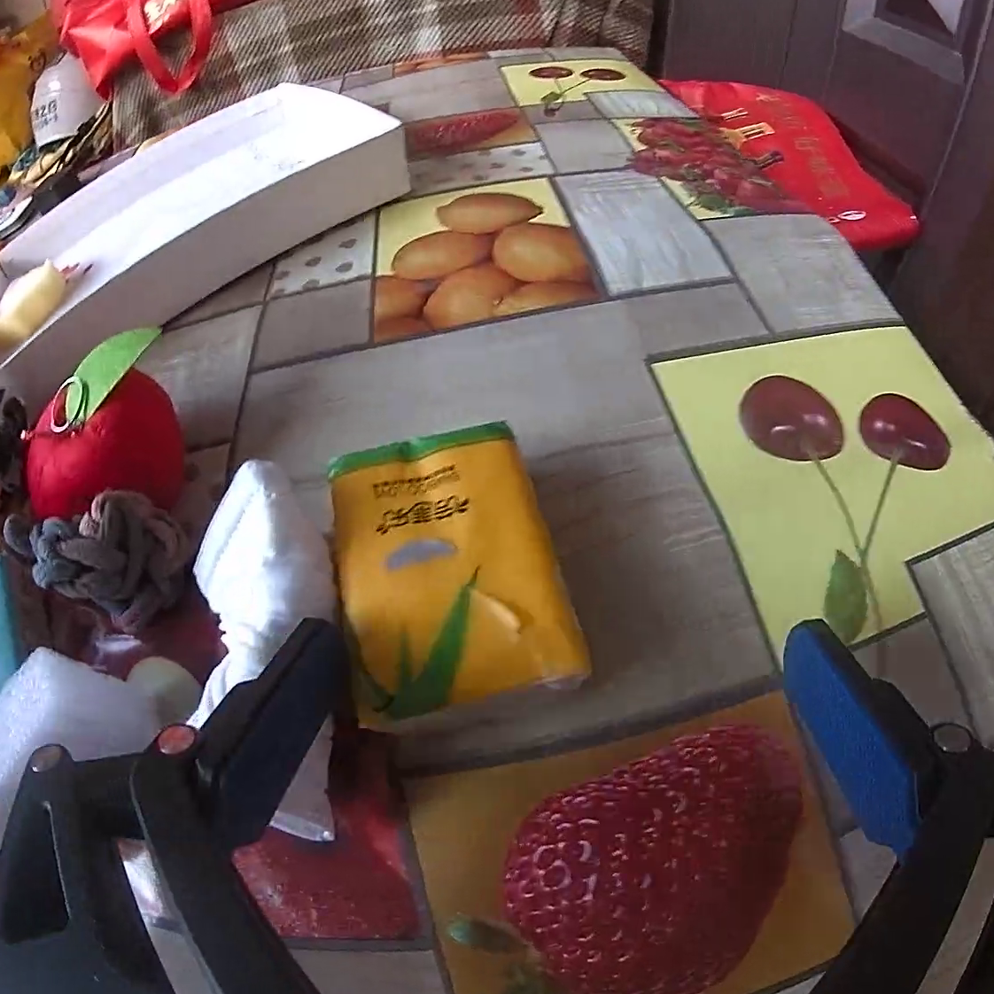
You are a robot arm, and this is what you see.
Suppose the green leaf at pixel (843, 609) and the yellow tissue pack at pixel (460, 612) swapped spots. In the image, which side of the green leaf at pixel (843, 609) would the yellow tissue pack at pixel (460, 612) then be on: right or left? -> Right
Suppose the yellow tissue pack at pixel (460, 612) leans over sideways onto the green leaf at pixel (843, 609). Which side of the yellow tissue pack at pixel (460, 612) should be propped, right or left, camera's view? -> Right
